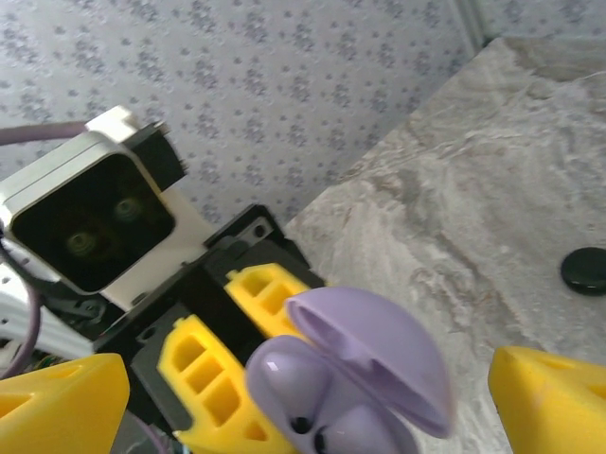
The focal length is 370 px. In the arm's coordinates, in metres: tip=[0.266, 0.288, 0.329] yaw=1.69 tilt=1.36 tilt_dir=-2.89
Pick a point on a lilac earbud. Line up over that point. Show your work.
Lilac earbud: at (299, 380)
Spot straight below the gripper: (308, 366)
Error right in the image ~ 0.001 m
Error up in the image ~ -0.006 m
Image right, in the arm's axes = (cos(yaw), sin(yaw)) = (cos(1.69), sin(1.69)) = (-0.119, 0.993)
Image up, in the arm's axes = (-sin(yaw), cos(yaw)) = (-0.993, -0.119)
Move = error right * image right + error up * image up = 0.001 * (-0.119, 0.993) + (-0.006) * (-0.993, -0.119) = (0.006, 0.002) m
Target = tip + move = (0.266, 0.288) + (0.006, 0.002) = (0.272, 0.290) m
Distance to move = sqrt(0.006**2 + 0.002**2) = 0.006 m
Already lined up (within 0.02 m)? 0.006 < 0.02, so yes
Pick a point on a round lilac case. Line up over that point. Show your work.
Round lilac case: at (327, 392)
Spot straight below the gripper: (308, 366)
Error right in the image ~ 0.005 m
Error up in the image ~ -0.008 m
Image right, in the arm's axes = (cos(yaw), sin(yaw)) = (cos(1.69), sin(1.69)) = (-0.119, 0.993)
Image up, in the arm's axes = (-sin(yaw), cos(yaw)) = (-0.993, -0.119)
Move = error right * image right + error up * image up = 0.005 * (-0.119, 0.993) + (-0.008) * (-0.993, -0.119) = (0.007, 0.006) m
Target = tip + move = (0.266, 0.288) + (0.007, 0.006) = (0.273, 0.294) m
Distance to move = sqrt(0.007**2 + 0.006**2) = 0.009 m
Already lined up (within 0.02 m)? 0.009 < 0.02, so yes
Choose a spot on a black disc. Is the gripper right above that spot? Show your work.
Black disc: at (583, 265)
Spot straight below the gripper: (308, 366)
Error right in the image ~ 0.129 m
Error up in the image ~ 0.191 m
Image right, in the arm's axes = (cos(yaw), sin(yaw)) = (cos(1.69), sin(1.69)) = (-0.119, 0.993)
Image up, in the arm's axes = (-sin(yaw), cos(yaw)) = (-0.993, -0.119)
Move = error right * image right + error up * image up = 0.129 * (-0.119, 0.993) + 0.191 * (-0.993, -0.119) = (-0.205, 0.105) m
Target = tip + move = (0.266, 0.288) + (-0.205, 0.105) = (0.061, 0.393) m
Distance to move = sqrt((-0.205)**2 + 0.105**2) = 0.230 m
Lined up (within 0.02 m)? 0.230 >= 0.02, so no
